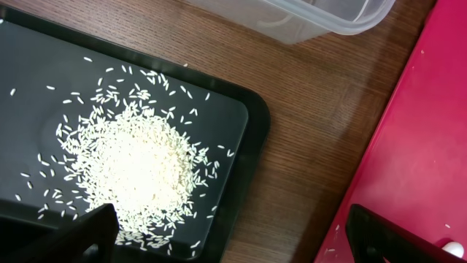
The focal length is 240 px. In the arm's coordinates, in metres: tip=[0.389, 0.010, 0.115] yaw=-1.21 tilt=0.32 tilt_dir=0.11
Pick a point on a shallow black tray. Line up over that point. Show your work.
Shallow black tray: at (13, 211)
Spot straight below the gripper: (221, 149)
Gap right in the picture: about -0.187 m
Gap up in the picture: about -0.056 m
Picture right, in the arm's axes = (cos(yaw), sin(yaw)) = (cos(-1.21), sin(-1.21)) = (0.353, -0.936)
Picture up, in the arm's axes = (-sin(yaw), cos(yaw)) = (0.936, 0.353)
Move = gap right * picture right + gap up * picture up = -0.187 * (0.353, -0.936) + (-0.056) * (0.936, 0.353) = (-0.118, 0.155) m
Goal = tip + move = (0.389, 0.010) + (-0.118, 0.155) = (0.271, 0.165) m
Distance to move = sqrt((-0.118)^2 + 0.155^2) = 0.195 m
Already lined up (within 0.02 m)? 0.195 >= 0.02, so no
